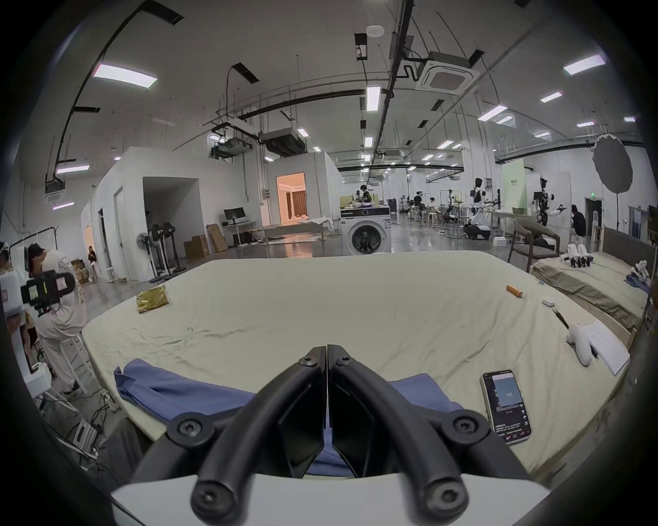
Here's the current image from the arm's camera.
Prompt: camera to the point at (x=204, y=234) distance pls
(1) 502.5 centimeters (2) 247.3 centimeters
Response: (1)

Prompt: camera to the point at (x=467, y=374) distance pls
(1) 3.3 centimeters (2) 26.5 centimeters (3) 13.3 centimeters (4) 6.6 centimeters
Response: (2)

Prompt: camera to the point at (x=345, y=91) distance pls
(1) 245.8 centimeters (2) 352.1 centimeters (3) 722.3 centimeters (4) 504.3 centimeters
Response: (2)

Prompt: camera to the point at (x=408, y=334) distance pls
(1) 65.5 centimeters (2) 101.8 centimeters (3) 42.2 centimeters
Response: (3)

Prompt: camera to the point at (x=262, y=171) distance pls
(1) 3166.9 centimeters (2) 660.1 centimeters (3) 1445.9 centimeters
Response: (2)

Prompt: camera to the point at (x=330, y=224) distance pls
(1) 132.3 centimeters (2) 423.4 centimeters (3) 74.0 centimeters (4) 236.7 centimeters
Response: (4)

